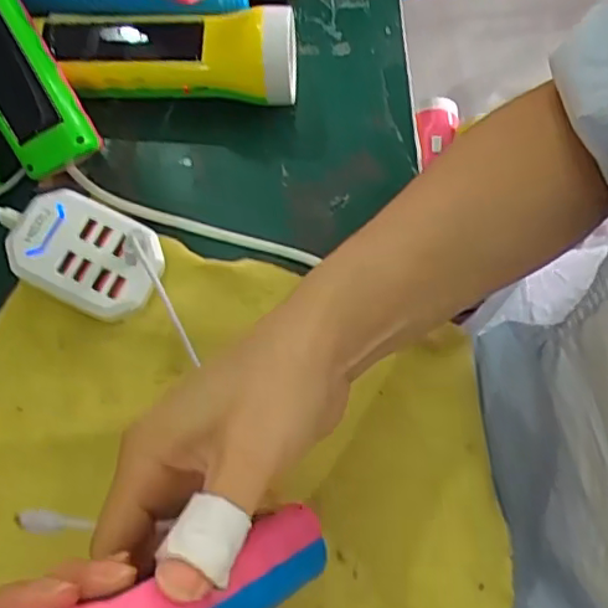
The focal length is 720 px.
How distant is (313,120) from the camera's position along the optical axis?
0.425m

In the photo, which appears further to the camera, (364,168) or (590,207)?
(364,168)

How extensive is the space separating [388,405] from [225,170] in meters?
0.166

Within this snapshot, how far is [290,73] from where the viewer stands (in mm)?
410

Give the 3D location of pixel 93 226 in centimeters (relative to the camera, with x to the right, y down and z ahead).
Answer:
(-10.8, -4.0, 36.7)

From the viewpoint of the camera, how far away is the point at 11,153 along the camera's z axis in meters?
0.384

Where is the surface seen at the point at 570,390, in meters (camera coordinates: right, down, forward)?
(0.131, 0.042, 0.352)

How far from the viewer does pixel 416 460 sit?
35.0 centimetres

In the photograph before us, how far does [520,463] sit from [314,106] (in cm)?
24.6

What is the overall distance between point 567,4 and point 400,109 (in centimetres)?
61.5

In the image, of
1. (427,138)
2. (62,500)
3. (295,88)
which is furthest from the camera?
(427,138)

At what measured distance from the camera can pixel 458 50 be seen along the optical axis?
3.029 feet

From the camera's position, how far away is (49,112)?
0.378 metres

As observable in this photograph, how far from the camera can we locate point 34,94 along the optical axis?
0.377m

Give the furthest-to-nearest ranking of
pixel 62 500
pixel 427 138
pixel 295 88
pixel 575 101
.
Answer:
pixel 427 138 → pixel 295 88 → pixel 62 500 → pixel 575 101

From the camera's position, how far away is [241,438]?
23.9 cm

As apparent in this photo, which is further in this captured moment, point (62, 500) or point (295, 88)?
point (295, 88)

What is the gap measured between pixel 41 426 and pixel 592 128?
29.0 centimetres

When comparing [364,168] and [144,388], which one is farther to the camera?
[364,168]

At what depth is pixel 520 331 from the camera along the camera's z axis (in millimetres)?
423

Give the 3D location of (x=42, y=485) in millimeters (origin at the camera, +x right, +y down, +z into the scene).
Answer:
(-124, 87, 342)

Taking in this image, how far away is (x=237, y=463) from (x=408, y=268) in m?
0.117

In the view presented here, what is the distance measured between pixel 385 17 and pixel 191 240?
0.202 m
